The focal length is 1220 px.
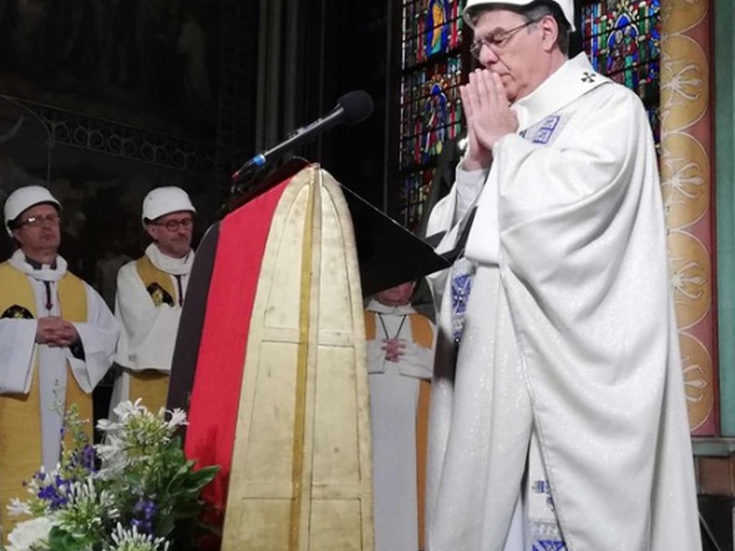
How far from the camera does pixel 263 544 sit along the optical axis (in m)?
2.19

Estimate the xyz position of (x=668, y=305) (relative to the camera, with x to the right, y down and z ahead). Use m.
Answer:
(0.58, 0.06, 2.41)

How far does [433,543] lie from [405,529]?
5024 mm

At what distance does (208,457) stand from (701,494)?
5.17 meters

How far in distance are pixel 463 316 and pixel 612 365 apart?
343mm

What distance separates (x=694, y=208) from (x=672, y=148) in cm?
39

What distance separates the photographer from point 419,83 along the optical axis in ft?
35.7

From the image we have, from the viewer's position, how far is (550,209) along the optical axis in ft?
7.66

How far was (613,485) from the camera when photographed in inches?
89.6

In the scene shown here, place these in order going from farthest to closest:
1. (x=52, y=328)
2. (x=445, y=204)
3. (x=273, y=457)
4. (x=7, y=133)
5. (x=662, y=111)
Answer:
(x=7, y=133) → (x=662, y=111) → (x=52, y=328) → (x=445, y=204) → (x=273, y=457)

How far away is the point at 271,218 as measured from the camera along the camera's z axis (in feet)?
7.84

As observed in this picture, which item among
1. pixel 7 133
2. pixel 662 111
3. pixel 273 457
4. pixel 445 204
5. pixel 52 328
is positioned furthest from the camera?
pixel 7 133

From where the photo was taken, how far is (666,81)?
7.55 meters

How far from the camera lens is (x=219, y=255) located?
271cm

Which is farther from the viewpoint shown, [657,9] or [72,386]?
[657,9]

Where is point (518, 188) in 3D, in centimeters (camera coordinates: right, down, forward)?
(29, -17, 239)

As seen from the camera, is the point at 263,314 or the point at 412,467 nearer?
the point at 263,314

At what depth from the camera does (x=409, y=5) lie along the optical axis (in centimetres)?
1114

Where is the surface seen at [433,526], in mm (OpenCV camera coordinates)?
(132, 500, 2434)

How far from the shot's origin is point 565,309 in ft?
7.66

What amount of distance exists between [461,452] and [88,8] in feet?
28.2

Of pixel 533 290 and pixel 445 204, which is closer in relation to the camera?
pixel 533 290

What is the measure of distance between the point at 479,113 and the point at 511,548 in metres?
0.88
